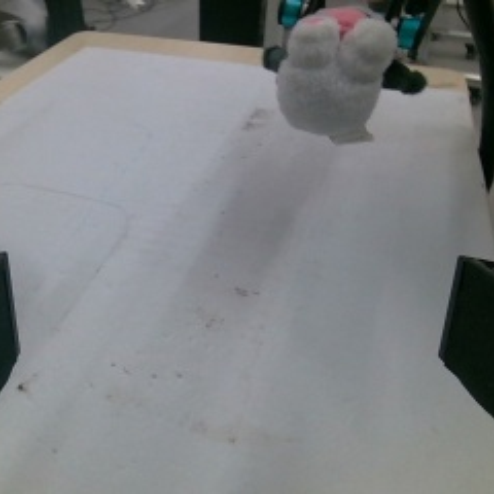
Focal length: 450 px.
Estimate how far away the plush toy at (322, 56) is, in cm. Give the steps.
Actual size ≈ 5.1 cm
Edge pixels: (294, 26), (372, 108)
Size in pixels = √((372 − 294)² + (108 − 26)²) = 113 px
Distance = focal length × actual size / size in pixels = 450 × 5.1 / 113 = 20.3 cm
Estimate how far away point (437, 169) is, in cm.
39.7
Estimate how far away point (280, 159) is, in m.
0.415
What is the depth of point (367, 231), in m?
0.340
